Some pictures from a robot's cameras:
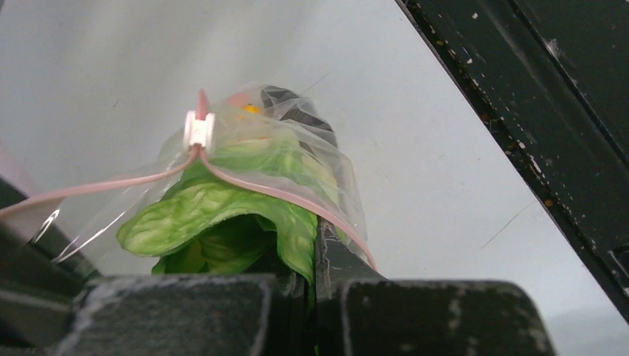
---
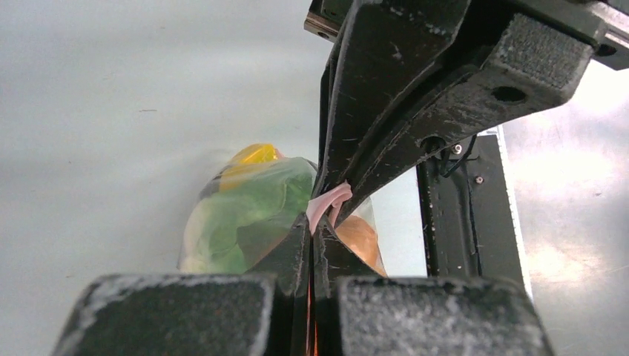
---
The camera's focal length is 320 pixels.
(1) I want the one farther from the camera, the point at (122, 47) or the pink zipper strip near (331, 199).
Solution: the point at (122, 47)
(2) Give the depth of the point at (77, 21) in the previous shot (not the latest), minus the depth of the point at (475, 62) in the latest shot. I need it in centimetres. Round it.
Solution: 39 centimetres
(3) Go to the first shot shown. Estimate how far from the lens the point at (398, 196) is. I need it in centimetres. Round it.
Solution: 37 centimetres
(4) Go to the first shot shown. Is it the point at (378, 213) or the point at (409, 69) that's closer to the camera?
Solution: the point at (409, 69)
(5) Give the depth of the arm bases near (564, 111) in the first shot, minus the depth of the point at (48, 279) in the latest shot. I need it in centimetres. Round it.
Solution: -11 centimetres
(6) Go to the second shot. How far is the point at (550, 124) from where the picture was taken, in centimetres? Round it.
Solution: 50 centimetres
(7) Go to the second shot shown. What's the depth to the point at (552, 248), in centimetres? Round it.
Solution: 45 centimetres
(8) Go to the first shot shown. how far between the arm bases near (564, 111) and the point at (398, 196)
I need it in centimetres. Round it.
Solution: 18 centimetres
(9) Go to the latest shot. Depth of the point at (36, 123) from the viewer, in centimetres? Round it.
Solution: 44 centimetres
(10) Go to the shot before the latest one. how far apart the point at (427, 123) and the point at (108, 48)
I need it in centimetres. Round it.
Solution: 45 centimetres
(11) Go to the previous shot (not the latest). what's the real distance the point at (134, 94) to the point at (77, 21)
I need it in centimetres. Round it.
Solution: 13 centimetres
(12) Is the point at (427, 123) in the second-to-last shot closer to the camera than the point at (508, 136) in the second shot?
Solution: yes
